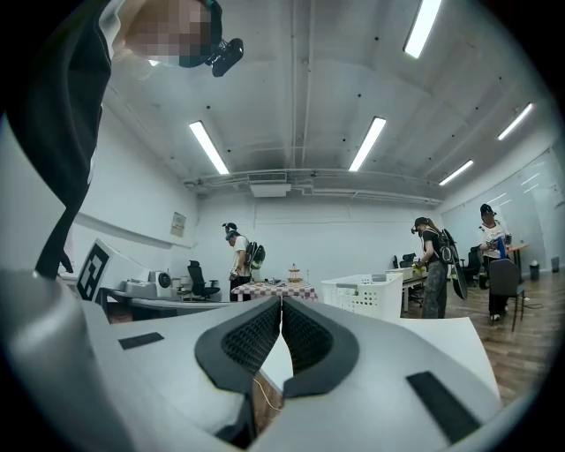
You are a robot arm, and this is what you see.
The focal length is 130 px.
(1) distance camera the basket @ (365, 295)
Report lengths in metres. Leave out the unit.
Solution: 0.33
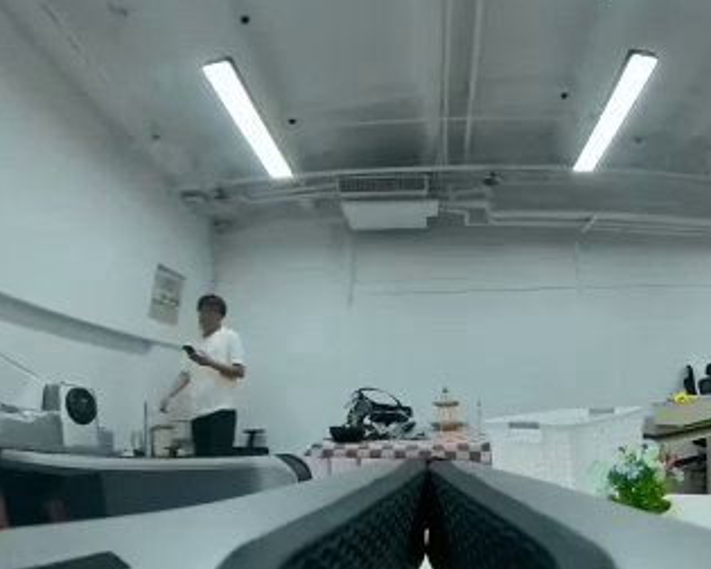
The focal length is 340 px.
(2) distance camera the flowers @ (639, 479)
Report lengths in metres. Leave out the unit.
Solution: 0.34
